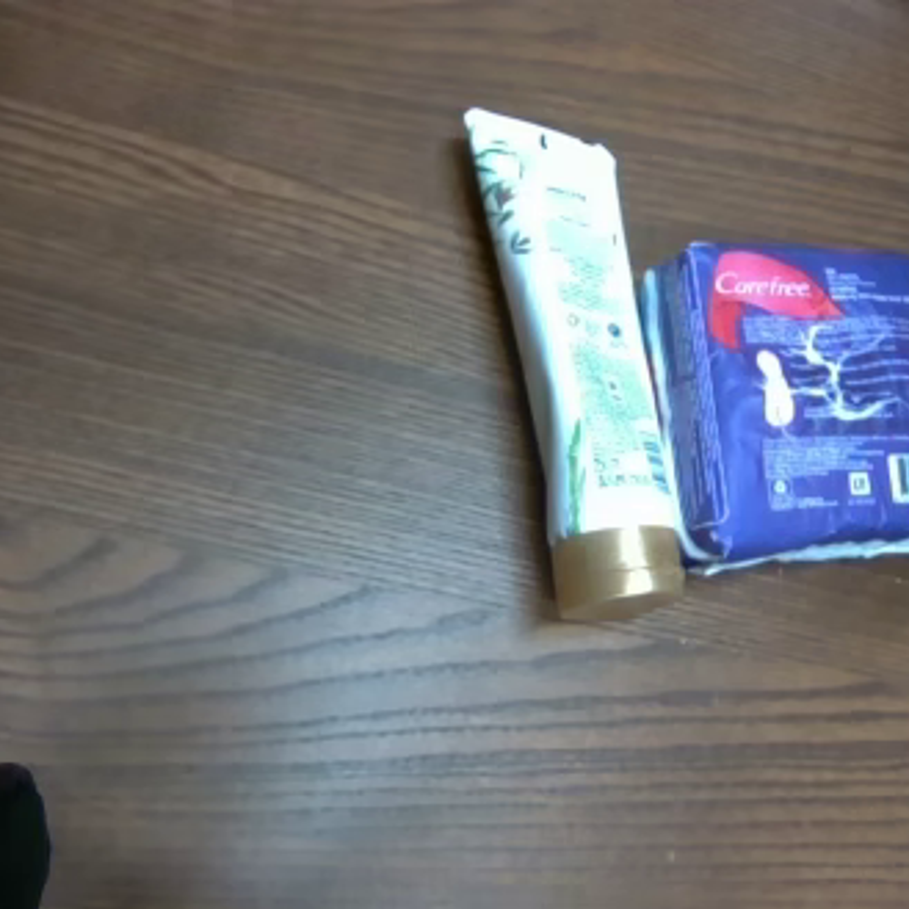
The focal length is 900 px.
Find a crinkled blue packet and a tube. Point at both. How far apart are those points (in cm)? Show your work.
Crinkled blue packet: pixel (813, 410), depth ≈ 34.1 cm
Tube: pixel (548, 192), depth ≈ 36.4 cm
Difference across the image ≈ 13.5 cm
Depth difference = 36.4 - 34.1 = 2.3 cm
Total distance = sqrt(difference across the image^2 + depth difference^2) = sqrt(13.5^2 + 2.3^2) = 13.7 cm
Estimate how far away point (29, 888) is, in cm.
9.2
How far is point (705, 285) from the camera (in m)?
0.344
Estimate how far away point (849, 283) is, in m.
0.359
